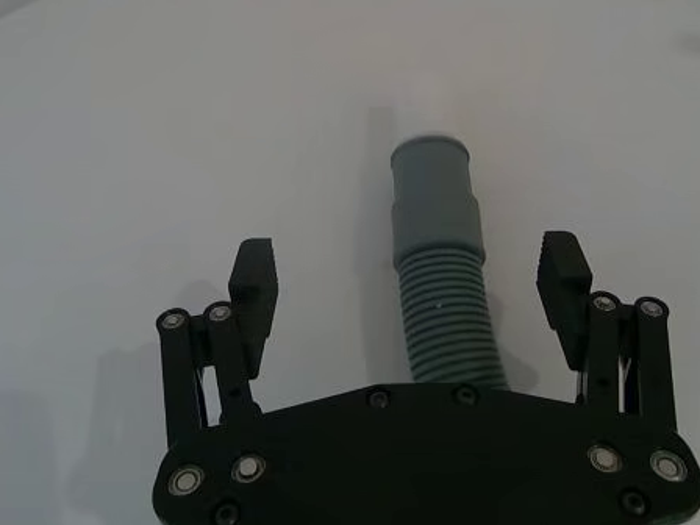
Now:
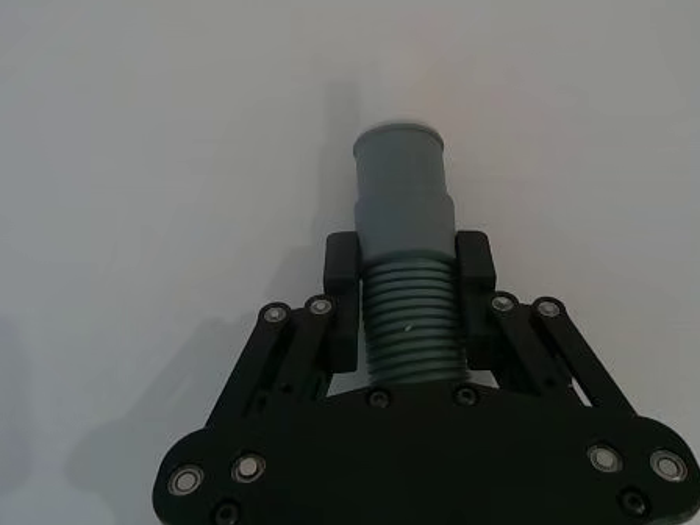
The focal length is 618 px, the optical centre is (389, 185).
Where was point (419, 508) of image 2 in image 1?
on the gripper
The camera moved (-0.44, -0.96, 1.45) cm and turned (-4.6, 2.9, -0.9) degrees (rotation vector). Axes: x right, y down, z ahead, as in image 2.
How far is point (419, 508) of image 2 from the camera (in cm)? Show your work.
In image 1: it moves with the camera, so can't triangulate
Estimated depth ≈ 8.7 cm
